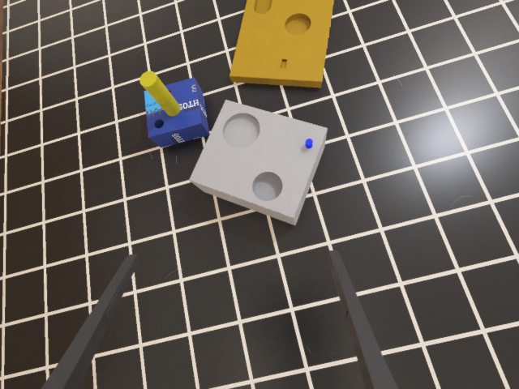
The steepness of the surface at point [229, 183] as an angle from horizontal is 0 degrees.
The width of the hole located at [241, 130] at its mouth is 4 cm.
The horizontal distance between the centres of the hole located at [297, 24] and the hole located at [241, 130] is 17 cm.
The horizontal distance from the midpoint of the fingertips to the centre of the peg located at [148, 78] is 21 cm.
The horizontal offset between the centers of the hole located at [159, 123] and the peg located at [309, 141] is 18 cm.
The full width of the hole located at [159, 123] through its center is 1 cm.
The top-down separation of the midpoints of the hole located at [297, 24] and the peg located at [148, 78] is 19 cm.
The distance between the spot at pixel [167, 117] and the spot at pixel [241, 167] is 12 cm.
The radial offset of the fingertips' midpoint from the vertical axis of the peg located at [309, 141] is 12 cm.
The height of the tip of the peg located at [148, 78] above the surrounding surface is 6 cm.
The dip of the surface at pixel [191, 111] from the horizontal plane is 0 degrees.
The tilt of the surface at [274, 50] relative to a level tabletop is 0 degrees.
